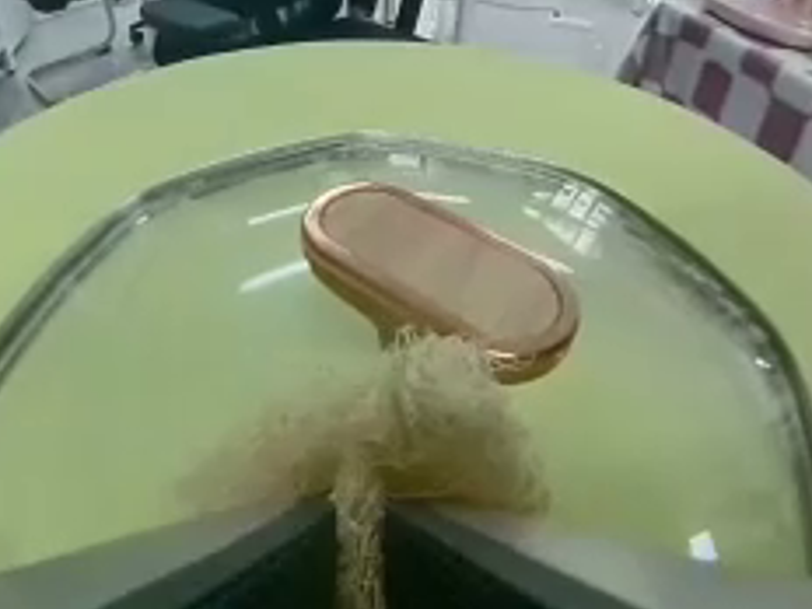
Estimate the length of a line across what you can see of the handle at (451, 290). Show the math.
Real size ≈ 7.1 cm
Endpoints: (310, 210), (566, 355)
Apparent size = √((566 - 310)² + (355 - 210)²) = 294 px
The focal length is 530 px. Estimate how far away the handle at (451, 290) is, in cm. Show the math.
Distance = focal length × real size / apparent size = 530 × 7.1 / 294 = 12.8 cm
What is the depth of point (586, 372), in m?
0.182
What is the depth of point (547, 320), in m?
0.111
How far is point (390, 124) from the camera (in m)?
0.311
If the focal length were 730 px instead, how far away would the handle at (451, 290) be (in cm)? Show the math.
Distance = focal length × real size / apparent size = 730 × 7.1 / 294 = 17.6 cm
